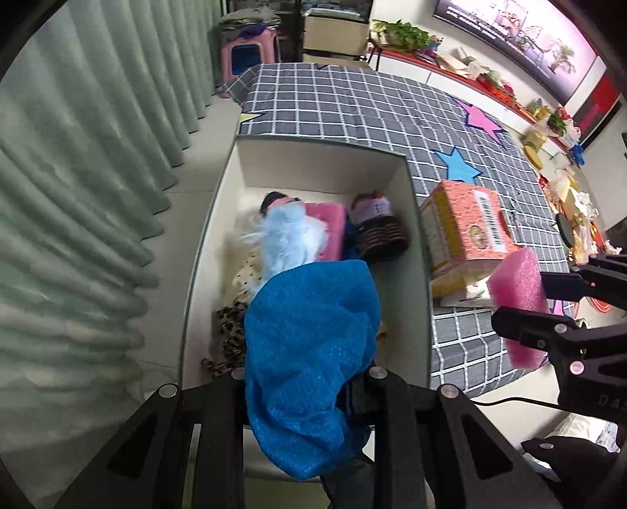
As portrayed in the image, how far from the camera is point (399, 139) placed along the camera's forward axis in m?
0.39

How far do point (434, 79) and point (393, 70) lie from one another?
0.34 metres

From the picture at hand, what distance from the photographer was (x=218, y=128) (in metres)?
1.08

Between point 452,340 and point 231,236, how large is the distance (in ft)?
1.04

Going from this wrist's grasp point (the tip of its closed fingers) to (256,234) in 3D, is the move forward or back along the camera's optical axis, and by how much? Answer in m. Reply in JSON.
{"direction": "forward", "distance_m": 0.079}

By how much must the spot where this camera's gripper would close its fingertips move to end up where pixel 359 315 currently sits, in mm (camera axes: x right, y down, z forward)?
(19, -17, -47)

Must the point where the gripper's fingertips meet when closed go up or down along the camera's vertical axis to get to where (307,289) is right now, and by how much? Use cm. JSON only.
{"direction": "up", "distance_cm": 2.6}

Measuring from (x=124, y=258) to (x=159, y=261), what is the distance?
18.9 cm

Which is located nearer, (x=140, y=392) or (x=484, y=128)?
(x=484, y=128)

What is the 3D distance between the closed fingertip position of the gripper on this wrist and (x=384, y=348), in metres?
0.17

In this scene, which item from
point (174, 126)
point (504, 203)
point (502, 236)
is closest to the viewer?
point (502, 236)

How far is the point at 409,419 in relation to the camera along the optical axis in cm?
5.5

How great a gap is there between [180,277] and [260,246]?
0.76m

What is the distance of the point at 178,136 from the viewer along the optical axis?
89.7 centimetres

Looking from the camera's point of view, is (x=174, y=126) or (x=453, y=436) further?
(x=174, y=126)

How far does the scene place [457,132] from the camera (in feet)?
1.41

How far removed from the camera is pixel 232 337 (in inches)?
8.00

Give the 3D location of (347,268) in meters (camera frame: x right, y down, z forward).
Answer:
(0.016, 0.000, 0.096)

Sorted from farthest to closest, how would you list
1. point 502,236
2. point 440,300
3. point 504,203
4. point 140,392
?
1. point 140,392
2. point 504,203
3. point 440,300
4. point 502,236

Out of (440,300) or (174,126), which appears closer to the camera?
(440,300)

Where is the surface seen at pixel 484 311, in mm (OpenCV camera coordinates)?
(270, 68, 290)

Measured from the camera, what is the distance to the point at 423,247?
20.3 centimetres

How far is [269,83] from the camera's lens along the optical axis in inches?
16.36

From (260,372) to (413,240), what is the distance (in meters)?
0.20

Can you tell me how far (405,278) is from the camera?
0.24m

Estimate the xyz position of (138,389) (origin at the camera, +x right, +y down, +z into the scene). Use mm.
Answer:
(-644, 470, 660)

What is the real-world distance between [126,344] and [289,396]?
887mm
